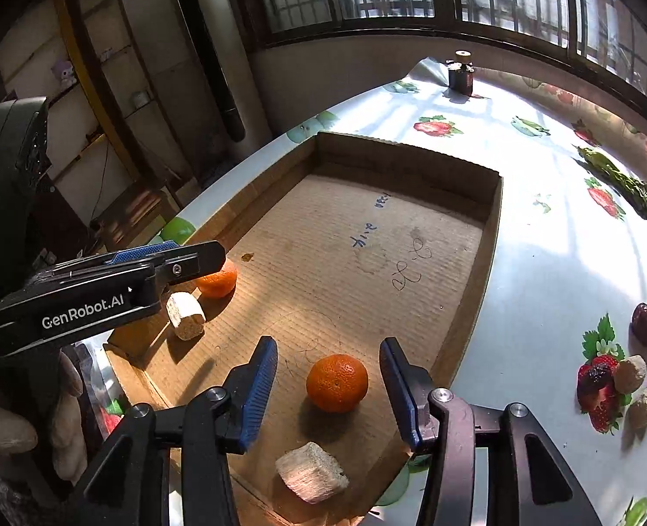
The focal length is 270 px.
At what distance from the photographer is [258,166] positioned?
28.8 centimetres

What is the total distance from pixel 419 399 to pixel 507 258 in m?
0.161

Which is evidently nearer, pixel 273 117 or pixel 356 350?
pixel 356 350

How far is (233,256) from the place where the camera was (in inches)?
8.99

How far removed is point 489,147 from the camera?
0.905 feet

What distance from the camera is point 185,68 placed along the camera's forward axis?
124.2 centimetres

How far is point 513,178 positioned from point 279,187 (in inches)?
10.15

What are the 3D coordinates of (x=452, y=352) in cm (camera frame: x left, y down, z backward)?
(-6.8, 4.6, -12.3)

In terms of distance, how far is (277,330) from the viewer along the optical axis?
0.174m

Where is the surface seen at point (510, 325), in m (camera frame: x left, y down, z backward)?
(-0.126, 0.041, -0.144)

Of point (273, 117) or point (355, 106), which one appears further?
point (273, 117)

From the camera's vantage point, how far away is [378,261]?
7.62 inches

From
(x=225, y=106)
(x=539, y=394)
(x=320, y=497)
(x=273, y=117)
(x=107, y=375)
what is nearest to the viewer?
(x=320, y=497)

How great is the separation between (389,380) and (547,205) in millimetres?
253

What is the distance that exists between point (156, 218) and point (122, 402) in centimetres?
102.2

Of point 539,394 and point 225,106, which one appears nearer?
point 539,394

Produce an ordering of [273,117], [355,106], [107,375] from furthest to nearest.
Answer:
[273,117], [355,106], [107,375]

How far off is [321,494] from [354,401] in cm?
5.2

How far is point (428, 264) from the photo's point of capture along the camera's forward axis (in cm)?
18.4

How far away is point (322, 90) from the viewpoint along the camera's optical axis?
1.404 metres

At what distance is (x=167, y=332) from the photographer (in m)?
0.189

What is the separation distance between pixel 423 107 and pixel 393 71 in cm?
99.2

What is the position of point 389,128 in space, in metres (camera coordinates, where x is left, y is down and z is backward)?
(-0.094, -0.192, -0.338)
